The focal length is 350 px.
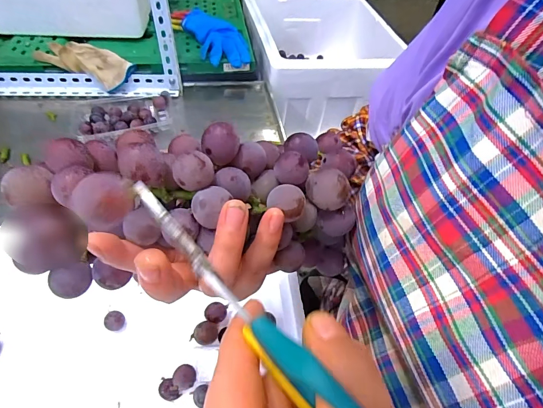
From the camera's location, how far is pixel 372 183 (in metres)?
0.239

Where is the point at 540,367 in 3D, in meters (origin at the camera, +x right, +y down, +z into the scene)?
(0.103, 0.063, 0.137)

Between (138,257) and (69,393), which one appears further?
(69,393)

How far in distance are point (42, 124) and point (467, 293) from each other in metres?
0.748

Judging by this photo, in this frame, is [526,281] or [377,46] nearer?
[526,281]

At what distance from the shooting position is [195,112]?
0.723 meters

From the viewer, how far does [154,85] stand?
2.416 feet

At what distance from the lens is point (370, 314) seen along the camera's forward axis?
0.832 feet

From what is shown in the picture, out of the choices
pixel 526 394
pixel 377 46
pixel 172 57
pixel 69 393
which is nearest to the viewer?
pixel 526 394

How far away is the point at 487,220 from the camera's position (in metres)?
0.169

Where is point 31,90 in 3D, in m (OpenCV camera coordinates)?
(-0.491, -0.230, 0.703)

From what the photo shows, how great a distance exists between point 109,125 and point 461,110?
23.88 inches

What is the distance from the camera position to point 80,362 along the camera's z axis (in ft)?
1.218

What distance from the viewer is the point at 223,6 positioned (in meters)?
0.977

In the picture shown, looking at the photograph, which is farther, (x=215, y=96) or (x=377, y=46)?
(x=377, y=46)

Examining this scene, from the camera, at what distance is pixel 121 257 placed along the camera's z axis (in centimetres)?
19.0

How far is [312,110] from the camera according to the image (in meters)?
0.866

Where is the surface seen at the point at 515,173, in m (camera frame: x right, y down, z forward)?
(0.108, -0.013, 0.161)

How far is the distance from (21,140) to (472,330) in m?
0.725

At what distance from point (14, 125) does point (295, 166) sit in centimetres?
66.7

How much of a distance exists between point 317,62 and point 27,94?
0.828 m

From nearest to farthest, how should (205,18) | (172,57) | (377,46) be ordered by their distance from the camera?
(172,57), (205,18), (377,46)

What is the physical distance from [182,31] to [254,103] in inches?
10.35
